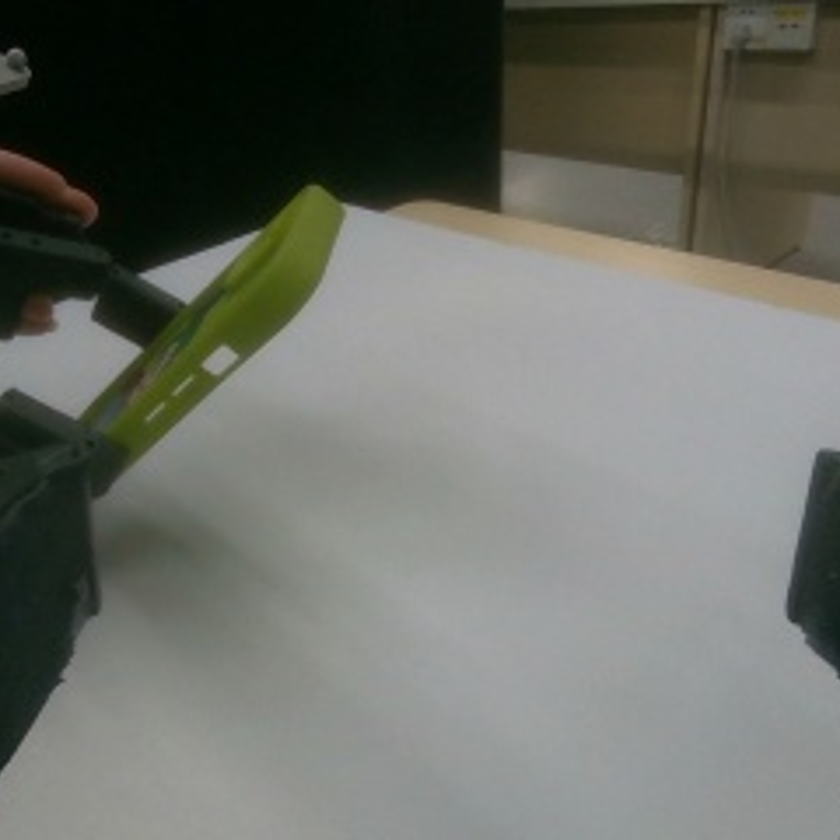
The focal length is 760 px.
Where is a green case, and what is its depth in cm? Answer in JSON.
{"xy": [215, 323], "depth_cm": 20.6}
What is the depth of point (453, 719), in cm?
22.4
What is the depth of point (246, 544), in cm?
30.0
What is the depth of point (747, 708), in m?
0.215
